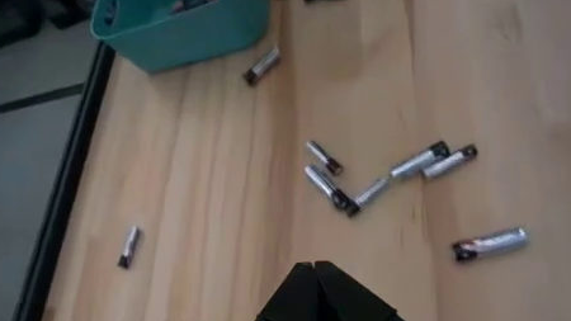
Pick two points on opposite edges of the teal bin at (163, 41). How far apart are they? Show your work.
True size: about 20.6 cm
Edges: (91, 25), (268, 25)
Size in pixels = 268 - 91 = 177 px
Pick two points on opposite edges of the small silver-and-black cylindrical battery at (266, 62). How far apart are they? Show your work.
True size: about 4.8 cm
Edges: (247, 82), (278, 50)
Size in pixels = sqrt((278 - 247)^2 + (82 - 50)^2) = 45 px
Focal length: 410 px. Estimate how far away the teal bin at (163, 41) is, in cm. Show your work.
Distance from the camera = focal length * true size / size in pixels = 410 * 20.6 / 177 = 47.7 cm
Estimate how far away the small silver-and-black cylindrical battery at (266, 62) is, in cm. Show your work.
Distance from the camera = focal length * true size / size in pixels = 410 * 4.8 / 45 = 43.7 cm
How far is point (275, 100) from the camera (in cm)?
42.5
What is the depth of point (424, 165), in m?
0.329
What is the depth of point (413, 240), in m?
0.317
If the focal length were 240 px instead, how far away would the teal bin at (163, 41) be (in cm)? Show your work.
Distance from the camera = focal length * true size / size in pixels = 240 * 20.6 / 177 = 27.9 cm
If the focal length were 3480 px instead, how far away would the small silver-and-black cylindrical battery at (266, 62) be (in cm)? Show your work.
Distance from the camera = focal length * true size / size in pixels = 3480 * 4.8 / 45 = 371.2 cm
